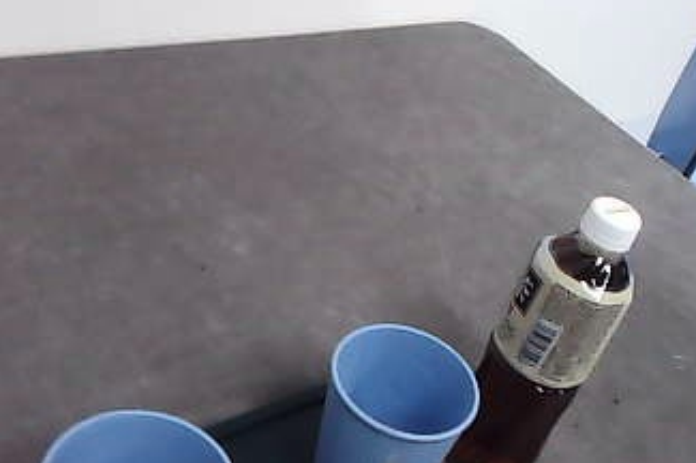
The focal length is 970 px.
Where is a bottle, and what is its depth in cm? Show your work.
Location: (575, 290)
Endpoints: (504, 318), (593, 365)
Apparent size = √((593 - 504)² + (365 - 318)²) = 101 px
Real size ≈ 6.0 cm
Depth = focal length · real size / apparent size = 970 · 6.0 / 101 = 57.6 cm
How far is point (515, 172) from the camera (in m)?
0.983
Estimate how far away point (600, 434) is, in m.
0.722
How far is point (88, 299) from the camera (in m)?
0.661
